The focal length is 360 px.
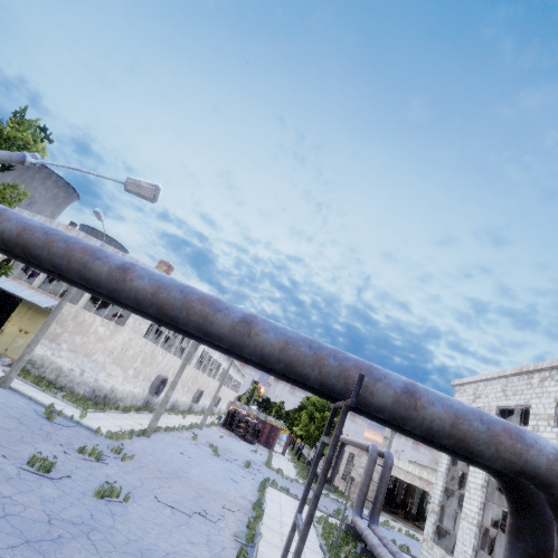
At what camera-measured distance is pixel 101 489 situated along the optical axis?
38.7ft

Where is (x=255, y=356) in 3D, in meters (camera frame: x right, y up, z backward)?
(-0.30, -0.99, -4.70)

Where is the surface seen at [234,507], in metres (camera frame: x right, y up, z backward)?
(-2.04, -10.53, -17.28)

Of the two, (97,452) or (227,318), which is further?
(97,452)

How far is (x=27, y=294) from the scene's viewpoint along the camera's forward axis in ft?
87.2

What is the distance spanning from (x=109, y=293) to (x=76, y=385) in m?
24.5

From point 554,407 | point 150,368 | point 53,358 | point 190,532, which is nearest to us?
point 190,532

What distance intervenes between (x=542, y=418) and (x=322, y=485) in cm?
1636

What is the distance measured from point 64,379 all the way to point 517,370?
2814 centimetres

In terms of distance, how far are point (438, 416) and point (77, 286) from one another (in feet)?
18.9

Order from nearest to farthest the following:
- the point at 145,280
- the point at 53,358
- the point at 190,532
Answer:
the point at 145,280
the point at 190,532
the point at 53,358

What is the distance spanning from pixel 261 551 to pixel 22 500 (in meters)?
8.24

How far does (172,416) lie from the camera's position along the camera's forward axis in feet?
131

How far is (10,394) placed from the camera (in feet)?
62.2

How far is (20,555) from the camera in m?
7.61

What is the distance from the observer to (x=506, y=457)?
4.20 meters

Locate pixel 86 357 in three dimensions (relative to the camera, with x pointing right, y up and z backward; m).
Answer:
(-13.62, -5.50, -26.16)

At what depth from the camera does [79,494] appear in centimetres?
1141

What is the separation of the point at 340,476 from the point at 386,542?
2790cm

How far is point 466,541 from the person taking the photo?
17934 mm

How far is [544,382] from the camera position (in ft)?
54.0

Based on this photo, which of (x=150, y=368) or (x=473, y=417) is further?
(x=150, y=368)

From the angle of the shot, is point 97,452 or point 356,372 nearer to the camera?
point 356,372
